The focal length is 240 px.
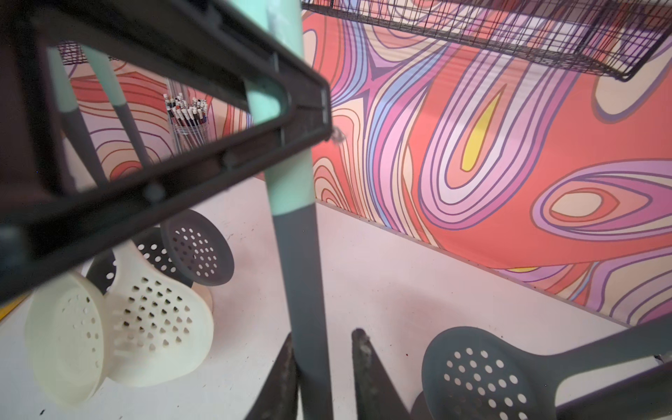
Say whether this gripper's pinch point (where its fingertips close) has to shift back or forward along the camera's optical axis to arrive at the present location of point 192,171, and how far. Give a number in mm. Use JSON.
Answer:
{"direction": "back", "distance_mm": 42}

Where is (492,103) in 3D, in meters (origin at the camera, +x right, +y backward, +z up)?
(0.299, -0.418, 0.176)

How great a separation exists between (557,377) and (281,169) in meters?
0.248

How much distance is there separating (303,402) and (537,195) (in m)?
0.565

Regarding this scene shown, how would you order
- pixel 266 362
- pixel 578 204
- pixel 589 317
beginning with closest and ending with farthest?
pixel 266 362
pixel 578 204
pixel 589 317

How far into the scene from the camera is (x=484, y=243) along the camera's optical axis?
1.762 ft

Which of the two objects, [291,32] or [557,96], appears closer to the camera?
[291,32]

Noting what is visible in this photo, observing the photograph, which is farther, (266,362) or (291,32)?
(266,362)

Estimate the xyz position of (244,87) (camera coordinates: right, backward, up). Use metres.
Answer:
(-0.024, -0.069, 0.033)

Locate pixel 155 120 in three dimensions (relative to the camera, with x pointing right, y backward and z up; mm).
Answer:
(-458, -636, 224)

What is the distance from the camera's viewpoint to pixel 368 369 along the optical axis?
7.2cm

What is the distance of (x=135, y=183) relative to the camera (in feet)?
0.144

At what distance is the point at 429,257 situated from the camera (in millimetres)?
539

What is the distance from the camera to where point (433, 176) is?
1.703 ft

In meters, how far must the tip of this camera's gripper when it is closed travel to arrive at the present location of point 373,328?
0.343

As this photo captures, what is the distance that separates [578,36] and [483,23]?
4.93 inches

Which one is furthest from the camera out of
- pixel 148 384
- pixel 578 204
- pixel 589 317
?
pixel 589 317

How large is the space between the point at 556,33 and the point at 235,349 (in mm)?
639

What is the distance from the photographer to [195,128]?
52.3 centimetres

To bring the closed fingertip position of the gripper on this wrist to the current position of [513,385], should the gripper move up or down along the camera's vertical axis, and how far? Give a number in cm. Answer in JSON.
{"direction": "down", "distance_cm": 9.0}

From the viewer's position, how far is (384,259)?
516mm

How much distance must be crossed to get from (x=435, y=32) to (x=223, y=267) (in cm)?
49.0

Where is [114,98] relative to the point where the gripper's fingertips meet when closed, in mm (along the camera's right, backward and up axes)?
(-166, -90, 132)

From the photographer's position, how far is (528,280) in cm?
53.4

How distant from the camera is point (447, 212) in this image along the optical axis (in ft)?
1.777

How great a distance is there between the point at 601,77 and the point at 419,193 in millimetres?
313

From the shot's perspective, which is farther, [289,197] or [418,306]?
[418,306]
